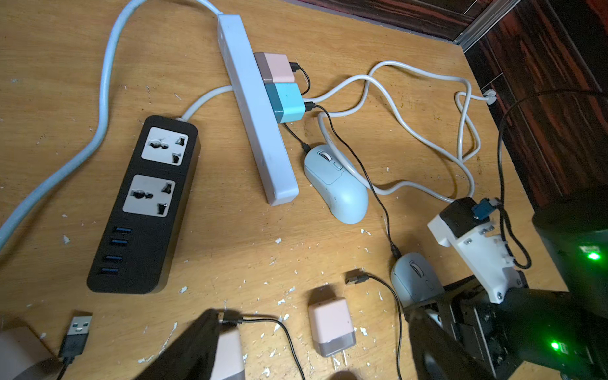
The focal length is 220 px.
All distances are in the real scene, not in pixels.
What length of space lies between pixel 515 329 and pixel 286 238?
222 mm

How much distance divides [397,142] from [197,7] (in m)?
0.36

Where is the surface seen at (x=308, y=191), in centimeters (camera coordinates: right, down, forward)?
(0.7, 0.2, 29.3)

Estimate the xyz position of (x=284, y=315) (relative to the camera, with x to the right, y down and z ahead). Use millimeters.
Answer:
(-21, 127, 239)

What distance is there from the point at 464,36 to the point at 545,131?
291 mm

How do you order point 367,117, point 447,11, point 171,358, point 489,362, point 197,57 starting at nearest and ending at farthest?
point 171,358
point 489,362
point 197,57
point 367,117
point 447,11

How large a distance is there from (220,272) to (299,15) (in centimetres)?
40.8

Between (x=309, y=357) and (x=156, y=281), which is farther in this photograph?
(x=309, y=357)

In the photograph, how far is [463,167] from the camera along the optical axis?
369 millimetres

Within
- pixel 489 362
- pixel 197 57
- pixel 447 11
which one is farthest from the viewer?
pixel 447 11

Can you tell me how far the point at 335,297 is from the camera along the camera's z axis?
0.855 feet

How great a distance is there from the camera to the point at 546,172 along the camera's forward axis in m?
0.46

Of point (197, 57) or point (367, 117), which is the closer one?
point (197, 57)

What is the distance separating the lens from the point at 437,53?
50.5 centimetres

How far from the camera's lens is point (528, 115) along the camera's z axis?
18.87 inches

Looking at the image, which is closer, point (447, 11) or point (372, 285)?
point (372, 285)

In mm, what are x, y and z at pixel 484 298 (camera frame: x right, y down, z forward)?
(165, 93, 196)

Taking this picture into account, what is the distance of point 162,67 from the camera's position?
0.28 metres

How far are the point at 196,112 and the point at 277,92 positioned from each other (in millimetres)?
103

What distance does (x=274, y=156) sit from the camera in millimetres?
240

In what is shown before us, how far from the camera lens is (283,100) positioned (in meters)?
0.27

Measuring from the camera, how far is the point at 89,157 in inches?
8.82

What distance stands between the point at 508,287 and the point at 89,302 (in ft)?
1.20
